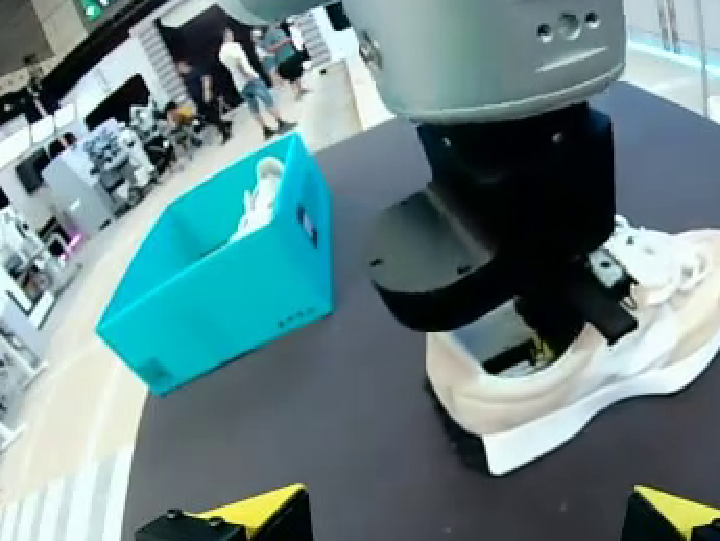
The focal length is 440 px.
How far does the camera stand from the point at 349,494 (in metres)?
0.33

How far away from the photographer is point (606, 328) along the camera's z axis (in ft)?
0.55

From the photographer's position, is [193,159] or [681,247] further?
[193,159]

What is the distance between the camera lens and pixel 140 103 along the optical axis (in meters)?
6.38

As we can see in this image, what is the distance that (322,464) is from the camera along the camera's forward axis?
367 millimetres

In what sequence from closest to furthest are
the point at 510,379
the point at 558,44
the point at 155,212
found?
1. the point at 558,44
2. the point at 510,379
3. the point at 155,212

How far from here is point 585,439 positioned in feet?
0.89

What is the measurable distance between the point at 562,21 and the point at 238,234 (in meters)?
0.55

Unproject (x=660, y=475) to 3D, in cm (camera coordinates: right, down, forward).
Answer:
(19.7, 13.7, 22.2)

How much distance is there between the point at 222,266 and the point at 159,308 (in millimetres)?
104

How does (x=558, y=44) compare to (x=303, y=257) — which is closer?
(x=558, y=44)

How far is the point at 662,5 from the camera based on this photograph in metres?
2.62

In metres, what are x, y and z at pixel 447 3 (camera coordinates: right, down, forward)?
(0.019, -0.074, 0.105)

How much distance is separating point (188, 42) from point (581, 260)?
25.955ft

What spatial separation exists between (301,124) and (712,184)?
5.08m

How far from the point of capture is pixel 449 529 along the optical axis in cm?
27.0

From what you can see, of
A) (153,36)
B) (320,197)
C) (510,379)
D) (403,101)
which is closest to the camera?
(403,101)

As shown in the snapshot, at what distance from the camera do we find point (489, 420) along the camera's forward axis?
0.26 metres

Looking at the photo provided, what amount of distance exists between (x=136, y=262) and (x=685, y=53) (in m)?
4.05

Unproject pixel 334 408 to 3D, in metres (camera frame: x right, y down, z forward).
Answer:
(-0.027, 0.131, 0.412)

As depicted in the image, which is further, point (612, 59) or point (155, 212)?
point (155, 212)

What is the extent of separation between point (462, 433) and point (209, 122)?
767.9cm

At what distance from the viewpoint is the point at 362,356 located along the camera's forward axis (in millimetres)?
450
